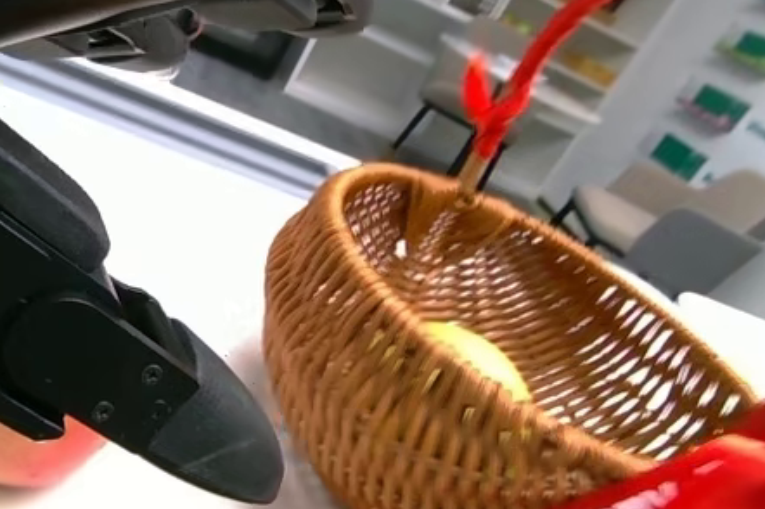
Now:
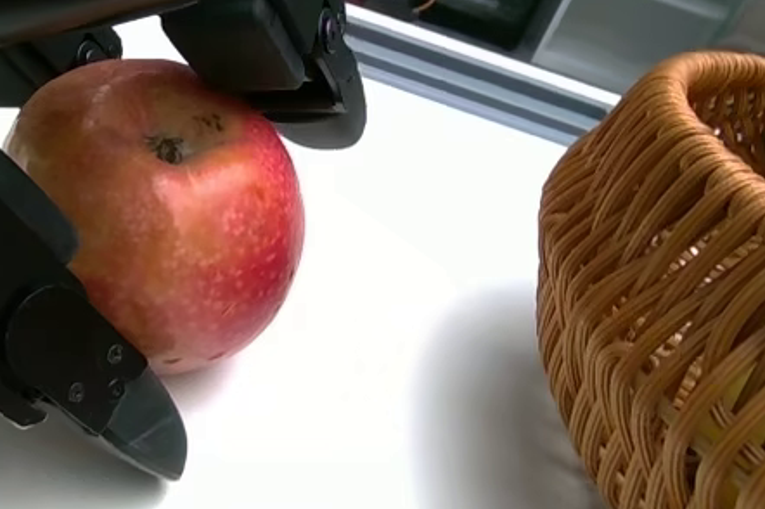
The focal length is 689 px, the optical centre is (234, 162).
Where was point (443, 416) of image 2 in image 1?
hidden
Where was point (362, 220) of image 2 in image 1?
[143, 266]
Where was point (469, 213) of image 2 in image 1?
[221, 257]
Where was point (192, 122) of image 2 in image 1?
hidden
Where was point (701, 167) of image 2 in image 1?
[338, 251]
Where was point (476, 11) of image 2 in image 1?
[238, 43]
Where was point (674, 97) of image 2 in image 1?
[334, 205]
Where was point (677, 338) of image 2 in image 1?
[325, 344]
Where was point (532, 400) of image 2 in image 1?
[257, 391]
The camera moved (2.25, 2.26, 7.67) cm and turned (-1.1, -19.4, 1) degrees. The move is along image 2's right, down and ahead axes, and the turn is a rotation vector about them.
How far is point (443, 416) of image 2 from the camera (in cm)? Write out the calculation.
In image 1: hidden, so can't triangulate
Estimated depth ≈ 17.6 cm
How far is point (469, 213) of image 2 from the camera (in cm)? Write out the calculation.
In image 1: (221, 257)
Lens distortion: small
With the camera's turn undone = (221, 257) rotated by (1.1, 19.4, -1) degrees = (464, 246)
Parallax in y = 246 - 213 = 33 px
Pixels from centre = 246 - 162 = 84 px
Depth = (focal length · move down - pixels from centre · move ahead) / parallax = (689 · 2.26 - 84 · 7.67) / 33 = (1557.14 - 644.28) / 33 = 912.86 / 33 = 27.7 cm
